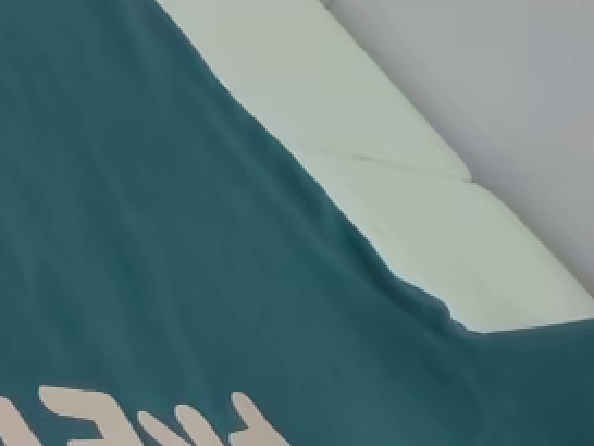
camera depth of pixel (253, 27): 846mm
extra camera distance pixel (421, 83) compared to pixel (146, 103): 372mm
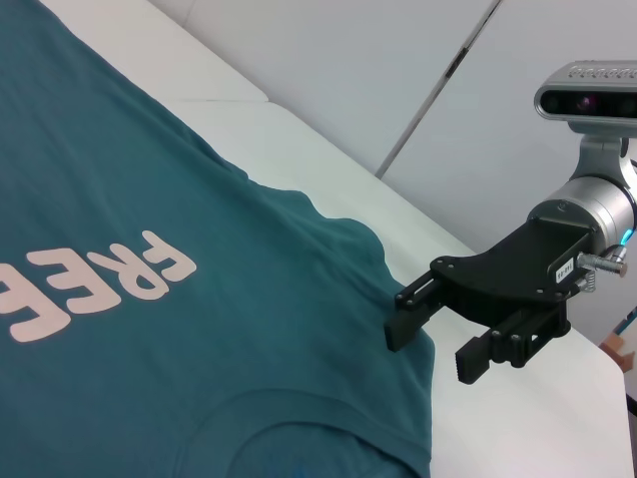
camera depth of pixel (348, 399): 407mm
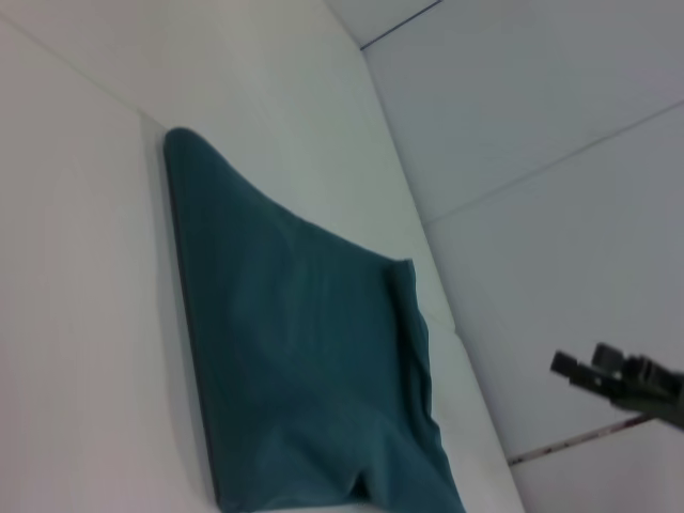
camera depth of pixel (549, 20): 1063mm
